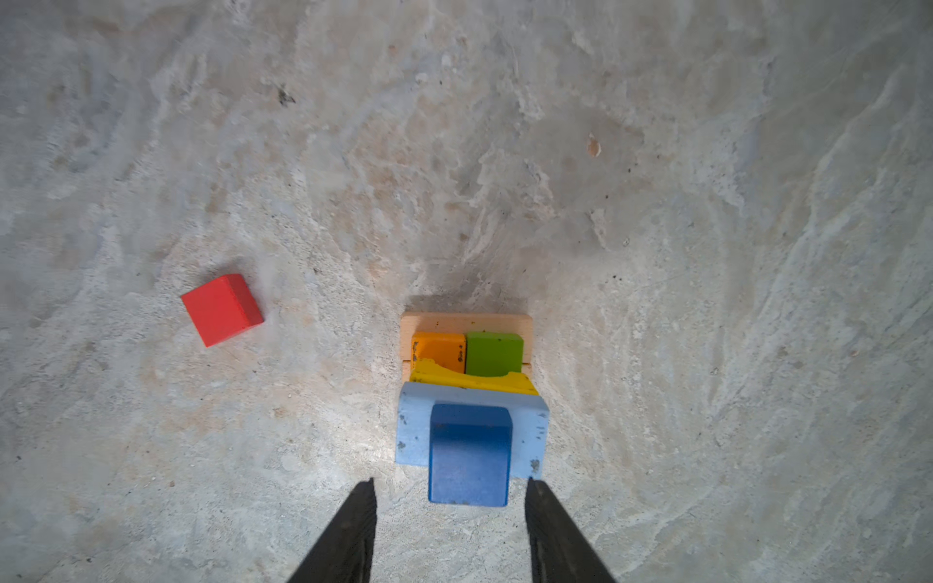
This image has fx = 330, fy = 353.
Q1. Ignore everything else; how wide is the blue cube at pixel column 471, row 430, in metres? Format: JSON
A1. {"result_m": 0.03}

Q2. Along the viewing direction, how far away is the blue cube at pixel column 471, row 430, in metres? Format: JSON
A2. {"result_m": 0.11}

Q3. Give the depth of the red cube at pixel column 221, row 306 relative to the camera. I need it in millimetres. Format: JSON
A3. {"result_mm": 185}

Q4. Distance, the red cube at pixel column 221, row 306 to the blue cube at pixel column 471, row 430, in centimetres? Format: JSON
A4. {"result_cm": 16}

